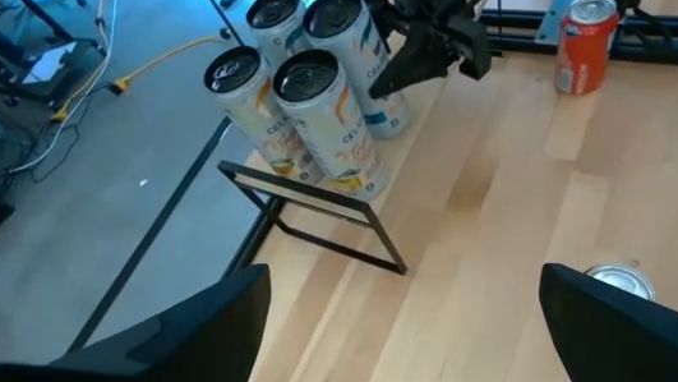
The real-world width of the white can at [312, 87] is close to 5.1 centimeters.
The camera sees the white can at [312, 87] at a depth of 31.0 centimeters.
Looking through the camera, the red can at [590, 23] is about 49.4 centimeters away.
